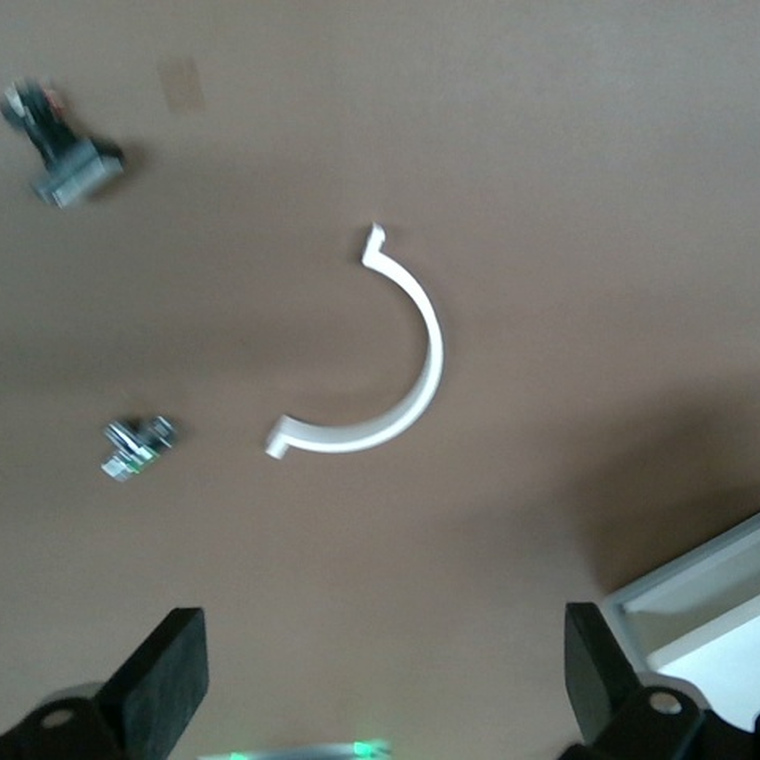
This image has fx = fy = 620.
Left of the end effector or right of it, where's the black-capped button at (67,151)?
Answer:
Left.
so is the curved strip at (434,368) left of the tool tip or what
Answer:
No.
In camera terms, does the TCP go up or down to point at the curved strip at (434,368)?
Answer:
Up.
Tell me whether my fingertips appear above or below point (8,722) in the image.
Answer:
Above.
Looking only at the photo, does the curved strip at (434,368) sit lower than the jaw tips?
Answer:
No.
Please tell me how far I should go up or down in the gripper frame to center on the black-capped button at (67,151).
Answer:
Up 18.8 centimetres.
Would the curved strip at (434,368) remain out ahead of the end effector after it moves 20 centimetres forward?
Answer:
Yes.
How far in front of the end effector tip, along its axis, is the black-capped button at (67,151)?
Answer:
22.5 centimetres.
